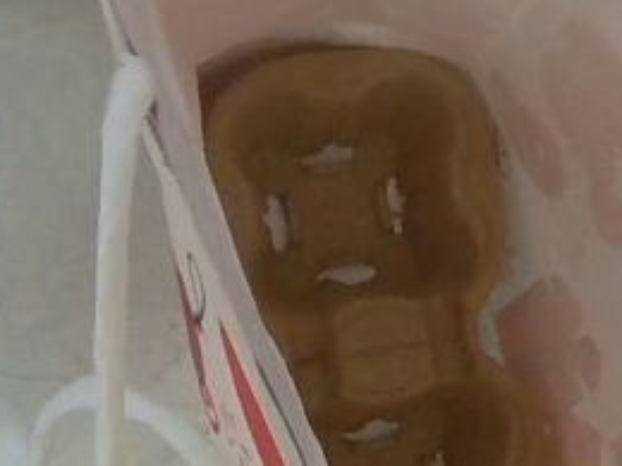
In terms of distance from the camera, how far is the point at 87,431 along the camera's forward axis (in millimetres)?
341

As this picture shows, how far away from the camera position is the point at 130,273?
0.353 metres

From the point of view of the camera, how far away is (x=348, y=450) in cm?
33.7

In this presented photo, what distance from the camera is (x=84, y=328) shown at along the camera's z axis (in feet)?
1.138

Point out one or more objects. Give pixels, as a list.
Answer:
- brown cardboard carrier (369,309)

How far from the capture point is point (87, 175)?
14.02 inches

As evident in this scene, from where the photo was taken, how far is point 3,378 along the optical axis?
338 millimetres

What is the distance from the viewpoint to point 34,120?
0.355 meters

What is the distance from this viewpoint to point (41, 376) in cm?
34.1
